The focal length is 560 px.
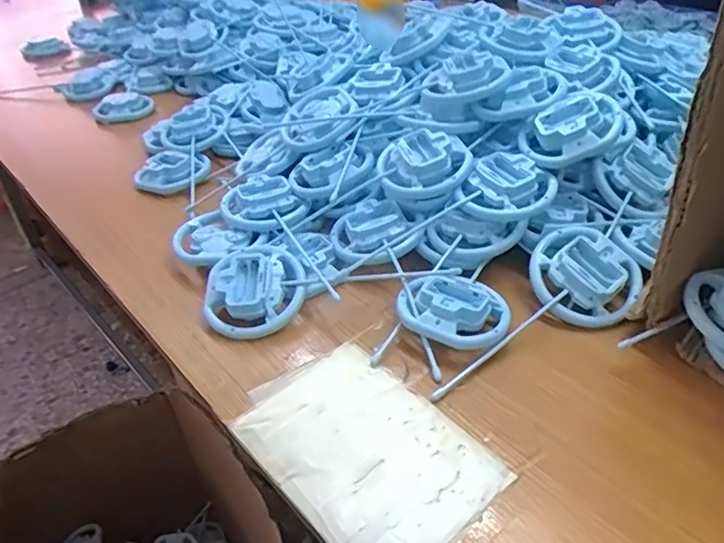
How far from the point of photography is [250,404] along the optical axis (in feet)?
1.616

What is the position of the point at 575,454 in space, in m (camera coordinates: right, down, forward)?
(0.164, 0.140, 0.433)

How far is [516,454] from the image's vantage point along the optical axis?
0.433 metres

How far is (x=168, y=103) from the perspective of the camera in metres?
1.361

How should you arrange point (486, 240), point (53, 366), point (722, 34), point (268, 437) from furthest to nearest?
1. point (53, 366)
2. point (486, 240)
3. point (268, 437)
4. point (722, 34)

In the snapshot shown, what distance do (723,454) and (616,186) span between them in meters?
0.307

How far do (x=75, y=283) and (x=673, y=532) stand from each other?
7.582 feet

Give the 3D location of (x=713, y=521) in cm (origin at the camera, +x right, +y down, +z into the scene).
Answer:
(23.5, 16.8, 37.8)

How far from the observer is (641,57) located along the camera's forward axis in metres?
0.749

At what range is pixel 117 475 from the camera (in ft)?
3.176

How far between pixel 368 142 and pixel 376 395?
1.197 feet

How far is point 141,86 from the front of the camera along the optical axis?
4.718 feet

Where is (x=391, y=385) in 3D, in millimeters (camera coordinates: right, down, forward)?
(26, 100, 494)

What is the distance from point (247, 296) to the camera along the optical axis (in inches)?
21.87

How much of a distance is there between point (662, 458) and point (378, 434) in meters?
0.213

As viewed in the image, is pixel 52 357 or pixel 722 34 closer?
pixel 722 34

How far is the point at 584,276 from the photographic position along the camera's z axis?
0.537 meters

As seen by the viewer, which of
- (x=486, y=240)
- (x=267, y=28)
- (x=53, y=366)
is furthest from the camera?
(x=53, y=366)

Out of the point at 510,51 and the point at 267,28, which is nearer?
the point at 510,51

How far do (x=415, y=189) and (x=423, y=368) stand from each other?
0.667ft

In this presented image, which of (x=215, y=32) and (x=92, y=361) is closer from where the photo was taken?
(x=215, y=32)

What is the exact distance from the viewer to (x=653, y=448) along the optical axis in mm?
427

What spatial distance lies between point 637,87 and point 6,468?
110.6 centimetres
